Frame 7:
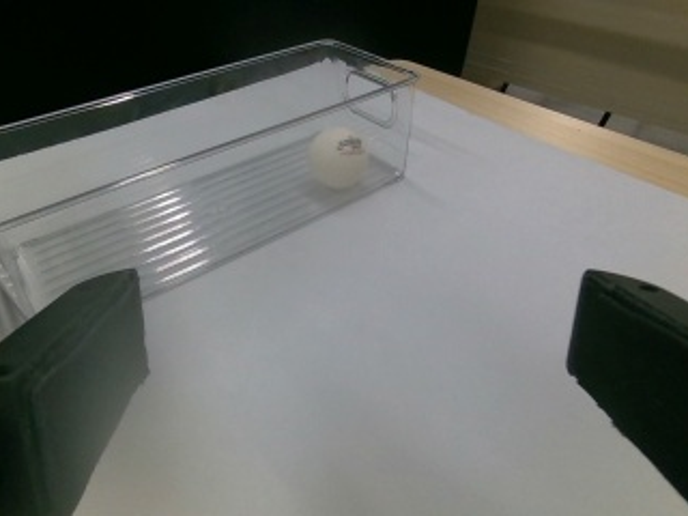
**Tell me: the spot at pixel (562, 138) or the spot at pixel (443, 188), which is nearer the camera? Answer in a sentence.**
The spot at pixel (443, 188) is nearer.

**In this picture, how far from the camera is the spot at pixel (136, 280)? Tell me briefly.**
Roughly 8 cm.

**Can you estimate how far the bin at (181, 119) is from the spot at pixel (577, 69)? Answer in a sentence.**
They're about 144 cm apart.

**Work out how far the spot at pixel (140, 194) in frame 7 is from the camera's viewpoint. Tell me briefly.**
Maybe 21 cm.

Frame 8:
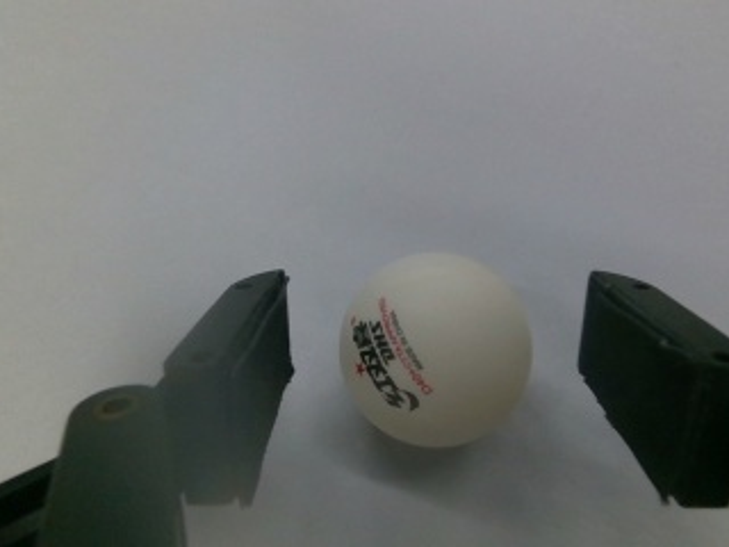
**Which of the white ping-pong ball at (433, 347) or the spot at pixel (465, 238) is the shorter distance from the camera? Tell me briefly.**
the white ping-pong ball at (433, 347)

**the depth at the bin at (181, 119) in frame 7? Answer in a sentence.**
The camera is 30 cm from the bin at (181, 119) in frame 7.

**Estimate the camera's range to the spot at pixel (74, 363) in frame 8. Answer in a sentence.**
That's 13 cm.

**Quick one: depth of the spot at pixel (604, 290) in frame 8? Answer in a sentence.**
That's 9 cm.

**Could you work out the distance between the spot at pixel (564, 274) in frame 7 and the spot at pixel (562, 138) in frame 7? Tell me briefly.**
About 21 cm.

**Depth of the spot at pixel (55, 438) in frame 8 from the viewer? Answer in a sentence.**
Its depth is about 12 cm.

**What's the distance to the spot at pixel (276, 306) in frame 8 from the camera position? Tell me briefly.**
Estimated at 9 cm.

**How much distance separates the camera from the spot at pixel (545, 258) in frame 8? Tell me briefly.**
14 cm, roughly.

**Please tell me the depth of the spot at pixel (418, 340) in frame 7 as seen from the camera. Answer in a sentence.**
The camera is 23 cm from the spot at pixel (418, 340) in frame 7.

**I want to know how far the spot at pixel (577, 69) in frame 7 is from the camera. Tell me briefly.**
Close to 141 cm.

